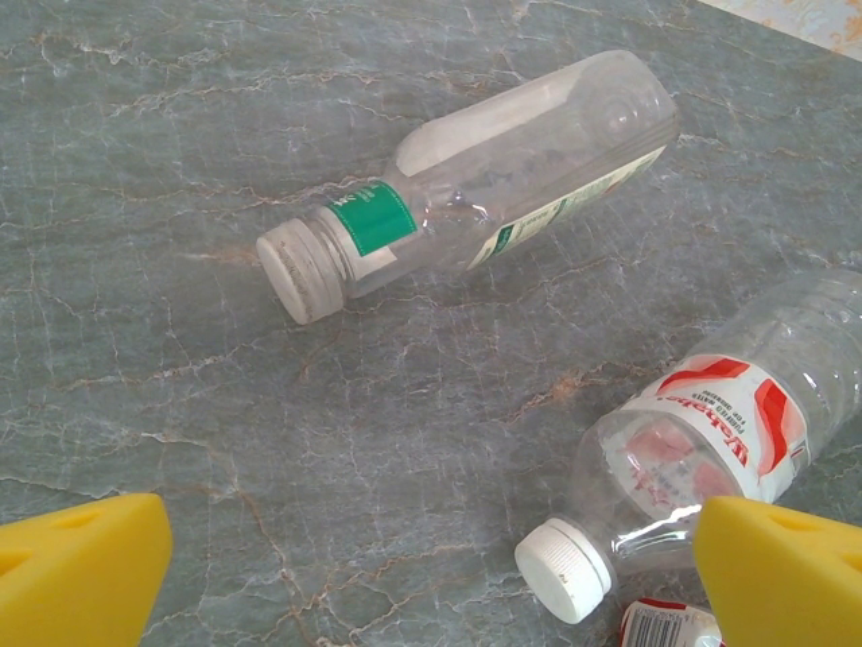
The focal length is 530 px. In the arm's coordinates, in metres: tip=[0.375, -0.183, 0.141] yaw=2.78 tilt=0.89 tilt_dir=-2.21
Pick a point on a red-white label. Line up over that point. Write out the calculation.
Red-white label: at (729, 398)
Where the gripper would land: (332, 535)
Offset right in the image ≈ 0.141 m
Offset up in the image ≈ 0.047 m
Image right, in the arm's axes = (cos(yaw), sin(yaw)) = (cos(2.78), sin(2.78)) = (-0.935, 0.354)
Image up, in the arm's axes = (-sin(yaw), cos(yaw)) = (-0.354, -0.935)
Move = offset right × image right + offset up × image up = 0.141 × (-0.935, 0.354) + 0.047 × (-0.354, -0.935) = (-0.148, 0.006) m
Target = tip + move = (0.375, -0.183) + (-0.148, 0.006) = (0.227, -0.177) m
Distance to move = √((-0.148)² + 0.006²) = 0.148 m
Lined up already (within 0.02 m)? 0.148 ≥ 0.02, so no
